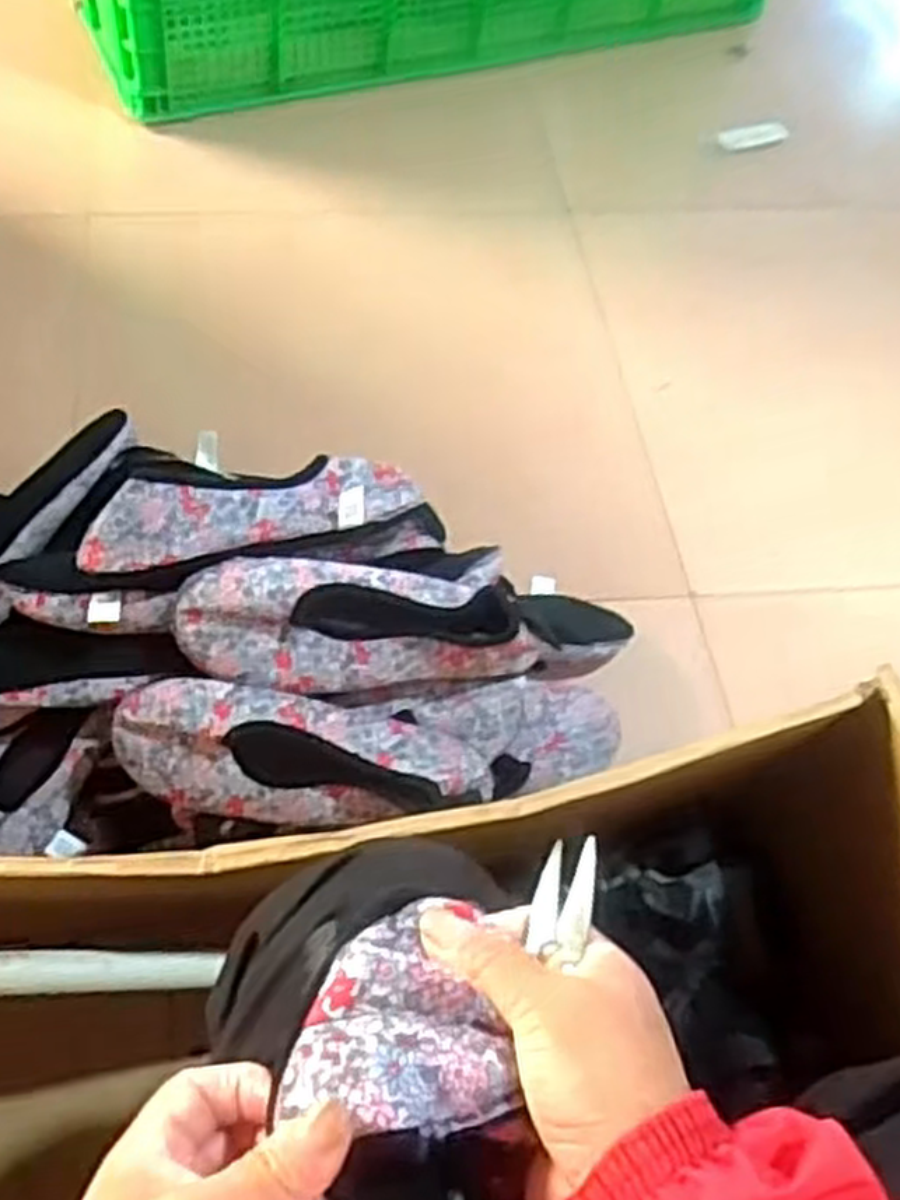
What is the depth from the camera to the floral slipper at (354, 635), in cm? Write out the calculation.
Edges: (171, 631), (530, 633)
Physical size across the line of sight ≈ 24.9 cm
Size in pixels = sqrt((530 - 171)^2 + (633 - 631)^2) = 359 px
Focal length ≈ 1110 px
Depth = focal length * physical size / size in pixels = 1110 * 24.9 / 359 = 77.0 cm
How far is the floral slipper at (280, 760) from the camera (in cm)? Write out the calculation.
Edges: (112, 744), (490, 772)
Physical size across the line of sight ≈ 25.8 cm
Size in pixels = sqrt((490 - 112)^2 + (772 - 744)^2) = 379 px
Depth = focal length * physical size / size in pixels = 1110 * 25.8 / 379 = 75.6 cm
